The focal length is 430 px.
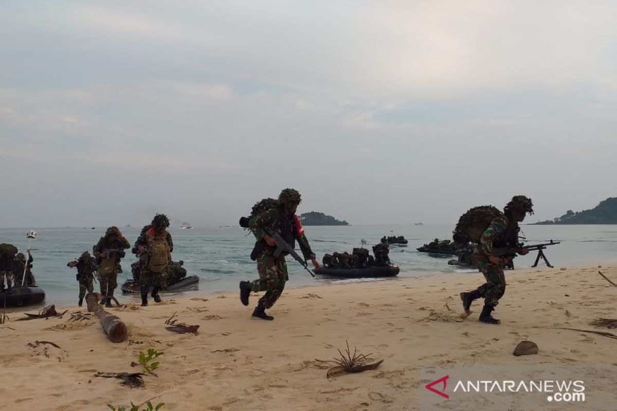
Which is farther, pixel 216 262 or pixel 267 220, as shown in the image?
pixel 216 262

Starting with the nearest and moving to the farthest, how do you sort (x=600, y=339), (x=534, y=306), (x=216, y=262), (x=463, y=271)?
1. (x=600, y=339)
2. (x=534, y=306)
3. (x=463, y=271)
4. (x=216, y=262)

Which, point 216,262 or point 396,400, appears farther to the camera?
point 216,262

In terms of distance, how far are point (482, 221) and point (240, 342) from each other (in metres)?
3.87

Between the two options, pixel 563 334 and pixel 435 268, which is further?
pixel 435 268

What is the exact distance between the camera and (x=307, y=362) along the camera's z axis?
4.34 m

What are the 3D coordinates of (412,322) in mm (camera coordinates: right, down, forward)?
(1472, 1669, 6121)

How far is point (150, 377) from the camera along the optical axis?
388 centimetres

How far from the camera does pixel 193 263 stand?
3052cm

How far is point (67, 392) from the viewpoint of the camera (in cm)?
350

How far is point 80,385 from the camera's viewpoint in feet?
12.0

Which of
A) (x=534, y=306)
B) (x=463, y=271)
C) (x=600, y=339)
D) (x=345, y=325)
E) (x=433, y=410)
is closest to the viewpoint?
(x=433, y=410)

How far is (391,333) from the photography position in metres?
5.52

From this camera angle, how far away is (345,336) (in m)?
5.46

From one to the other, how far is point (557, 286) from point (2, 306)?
14396 millimetres

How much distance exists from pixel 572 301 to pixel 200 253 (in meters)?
37.2

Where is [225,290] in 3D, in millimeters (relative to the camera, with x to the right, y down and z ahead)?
(-3217, 3317, 16797)

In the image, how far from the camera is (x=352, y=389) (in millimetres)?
3541

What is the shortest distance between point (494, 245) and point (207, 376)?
4367 mm

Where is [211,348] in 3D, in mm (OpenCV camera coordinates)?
(-1112, 1642, 4941)

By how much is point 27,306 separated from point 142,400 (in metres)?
11.5

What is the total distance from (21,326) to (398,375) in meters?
5.20

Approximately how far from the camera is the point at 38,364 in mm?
4172
